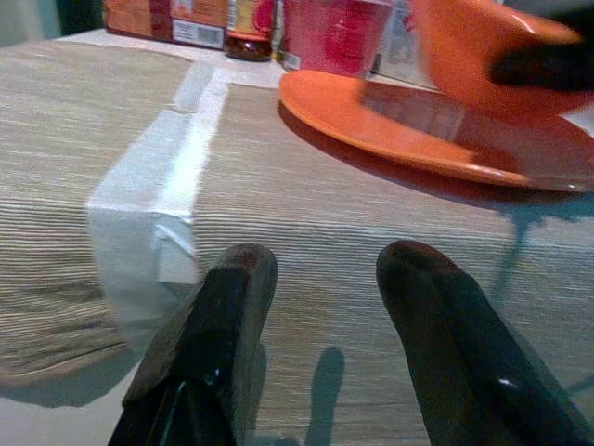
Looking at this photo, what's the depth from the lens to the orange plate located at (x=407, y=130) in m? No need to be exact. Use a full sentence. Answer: In camera coordinates, the orange plate located at (x=407, y=130) has a depth of 0.30 m.
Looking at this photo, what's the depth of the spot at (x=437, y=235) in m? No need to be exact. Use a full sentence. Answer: In camera coordinates, the spot at (x=437, y=235) has a depth of 0.17 m.
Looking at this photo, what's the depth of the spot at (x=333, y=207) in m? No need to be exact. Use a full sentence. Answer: In camera coordinates, the spot at (x=333, y=207) has a depth of 0.18 m.
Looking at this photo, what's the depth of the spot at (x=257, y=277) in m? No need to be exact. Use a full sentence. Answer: In camera coordinates, the spot at (x=257, y=277) has a depth of 0.08 m.
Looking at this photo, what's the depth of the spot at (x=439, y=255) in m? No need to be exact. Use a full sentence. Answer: In camera coordinates, the spot at (x=439, y=255) has a depth of 0.09 m.
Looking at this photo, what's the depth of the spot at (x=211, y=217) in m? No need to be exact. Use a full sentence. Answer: In camera coordinates, the spot at (x=211, y=217) has a depth of 0.16 m.
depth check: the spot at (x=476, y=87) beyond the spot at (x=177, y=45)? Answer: no
